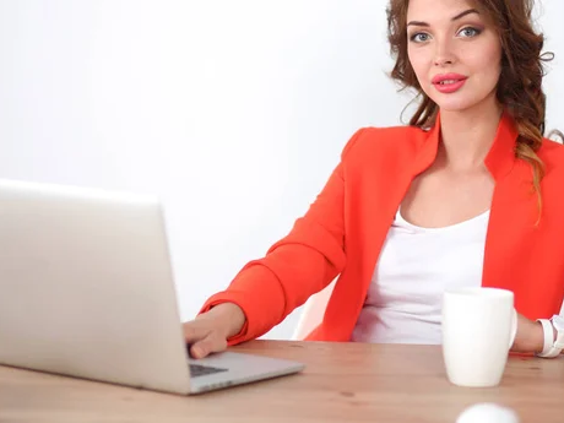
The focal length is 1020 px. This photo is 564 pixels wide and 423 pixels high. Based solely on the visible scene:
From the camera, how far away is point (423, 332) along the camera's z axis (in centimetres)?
196

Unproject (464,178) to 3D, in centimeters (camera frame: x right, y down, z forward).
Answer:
(37, -7, 207)

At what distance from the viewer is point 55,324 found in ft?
4.02

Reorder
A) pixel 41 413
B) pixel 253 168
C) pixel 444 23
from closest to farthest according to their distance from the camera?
1. pixel 41 413
2. pixel 444 23
3. pixel 253 168

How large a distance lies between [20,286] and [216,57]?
1.63 meters

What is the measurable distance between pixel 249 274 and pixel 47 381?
0.57 metres

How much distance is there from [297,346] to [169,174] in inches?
55.0

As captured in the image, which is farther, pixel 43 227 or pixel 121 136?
pixel 121 136

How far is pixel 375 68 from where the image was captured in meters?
2.68

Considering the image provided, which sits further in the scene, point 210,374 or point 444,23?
point 444,23

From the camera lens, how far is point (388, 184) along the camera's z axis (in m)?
2.09

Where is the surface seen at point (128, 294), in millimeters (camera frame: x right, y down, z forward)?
(-172, 93, 1142)

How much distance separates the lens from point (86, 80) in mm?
2836

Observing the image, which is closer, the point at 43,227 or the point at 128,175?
the point at 43,227

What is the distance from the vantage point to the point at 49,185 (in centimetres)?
114

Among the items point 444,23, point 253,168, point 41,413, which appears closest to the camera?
point 41,413

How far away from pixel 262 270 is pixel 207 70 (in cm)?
114

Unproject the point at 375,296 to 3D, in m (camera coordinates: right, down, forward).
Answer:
(0.19, 0.17, 2.05)

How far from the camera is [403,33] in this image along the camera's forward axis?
217cm

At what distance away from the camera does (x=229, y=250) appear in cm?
283

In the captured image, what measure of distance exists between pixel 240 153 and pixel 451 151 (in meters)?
0.83

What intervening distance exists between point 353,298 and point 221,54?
1013 millimetres

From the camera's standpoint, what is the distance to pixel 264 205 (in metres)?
2.79
